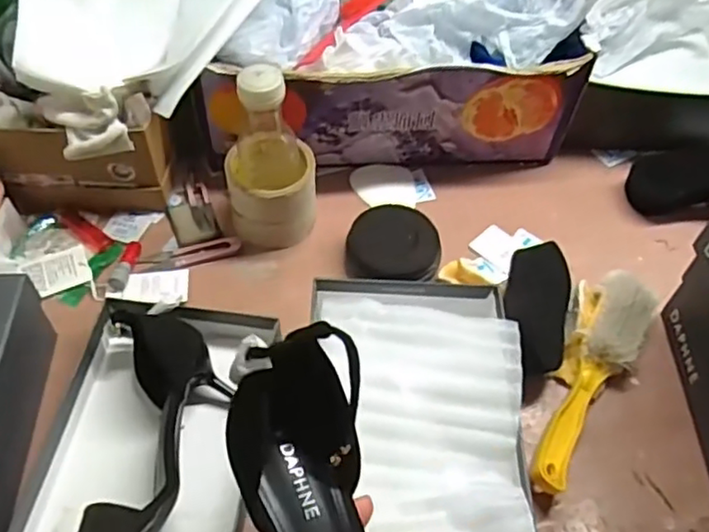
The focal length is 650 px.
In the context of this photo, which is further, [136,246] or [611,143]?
[611,143]

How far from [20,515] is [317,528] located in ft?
0.96

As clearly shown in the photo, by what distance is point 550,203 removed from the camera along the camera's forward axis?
73.3 cm

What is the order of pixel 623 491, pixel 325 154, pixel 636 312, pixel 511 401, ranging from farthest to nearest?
pixel 325 154, pixel 636 312, pixel 623 491, pixel 511 401

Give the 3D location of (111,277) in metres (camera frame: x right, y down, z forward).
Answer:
(-0.238, 0.012, 0.627)

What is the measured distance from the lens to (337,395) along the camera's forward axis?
12.97 inches

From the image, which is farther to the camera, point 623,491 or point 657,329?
point 657,329

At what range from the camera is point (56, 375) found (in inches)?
22.82

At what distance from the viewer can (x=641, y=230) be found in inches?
27.35

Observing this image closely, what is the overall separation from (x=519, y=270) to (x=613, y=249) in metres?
0.14

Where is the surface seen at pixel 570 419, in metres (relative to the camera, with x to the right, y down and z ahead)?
(0.185, 0.131, 0.563)

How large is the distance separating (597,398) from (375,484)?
234mm

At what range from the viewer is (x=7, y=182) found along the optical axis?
0.65 metres

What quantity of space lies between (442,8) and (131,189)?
0.36m

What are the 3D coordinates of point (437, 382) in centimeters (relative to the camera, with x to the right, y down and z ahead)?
(6.2, 8.8, 49.3)

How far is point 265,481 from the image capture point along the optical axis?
0.32 m

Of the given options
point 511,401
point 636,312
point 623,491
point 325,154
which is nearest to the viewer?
point 511,401

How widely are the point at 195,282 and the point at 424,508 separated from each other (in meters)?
0.32

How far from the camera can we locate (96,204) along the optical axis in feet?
2.24

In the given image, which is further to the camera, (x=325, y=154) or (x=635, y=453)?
(x=325, y=154)

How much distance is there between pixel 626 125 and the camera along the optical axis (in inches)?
28.79

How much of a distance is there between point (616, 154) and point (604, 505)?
15.98 inches

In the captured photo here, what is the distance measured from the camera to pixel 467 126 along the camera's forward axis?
69.0 centimetres
